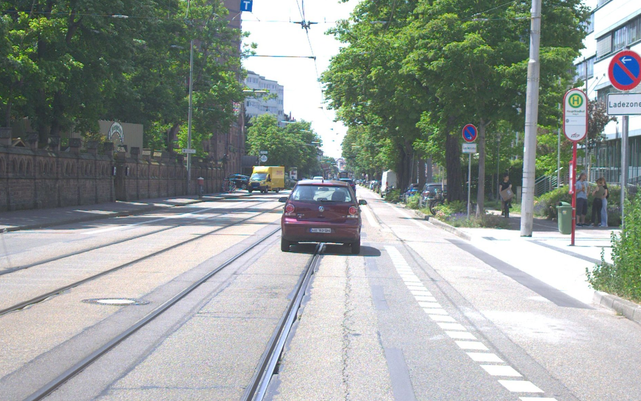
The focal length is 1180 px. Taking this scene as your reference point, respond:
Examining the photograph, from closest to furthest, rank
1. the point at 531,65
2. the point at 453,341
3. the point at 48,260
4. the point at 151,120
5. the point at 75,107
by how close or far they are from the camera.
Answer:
1. the point at 453,341
2. the point at 48,260
3. the point at 531,65
4. the point at 75,107
5. the point at 151,120

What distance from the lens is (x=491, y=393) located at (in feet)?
27.9

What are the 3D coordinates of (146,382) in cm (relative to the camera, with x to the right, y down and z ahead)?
(-127, 132, 856)

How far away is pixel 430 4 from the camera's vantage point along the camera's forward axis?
42.5 metres

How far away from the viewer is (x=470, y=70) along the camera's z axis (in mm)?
39535

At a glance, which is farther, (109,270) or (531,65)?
(531,65)

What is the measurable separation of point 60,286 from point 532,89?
81.9 feet

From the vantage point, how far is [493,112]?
1559 inches

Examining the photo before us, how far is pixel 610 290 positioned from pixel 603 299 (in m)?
0.18

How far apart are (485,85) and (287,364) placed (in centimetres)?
3037

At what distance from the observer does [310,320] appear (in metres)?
12.6

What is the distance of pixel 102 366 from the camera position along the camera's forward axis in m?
9.18

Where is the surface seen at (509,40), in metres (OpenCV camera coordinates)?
(6.54, -5.51, 40.77)

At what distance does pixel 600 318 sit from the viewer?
14.0 meters

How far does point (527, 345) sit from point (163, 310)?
166 inches

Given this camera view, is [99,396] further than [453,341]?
No

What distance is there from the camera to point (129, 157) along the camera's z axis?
61306mm

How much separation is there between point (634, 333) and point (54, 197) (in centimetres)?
3511

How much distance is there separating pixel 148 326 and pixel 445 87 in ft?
104

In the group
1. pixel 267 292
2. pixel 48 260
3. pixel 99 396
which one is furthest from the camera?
pixel 48 260

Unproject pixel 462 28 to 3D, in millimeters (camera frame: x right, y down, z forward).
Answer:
(4583, -5517, 38009)

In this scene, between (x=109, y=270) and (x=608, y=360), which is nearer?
(x=608, y=360)

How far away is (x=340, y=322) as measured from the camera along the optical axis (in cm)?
1240
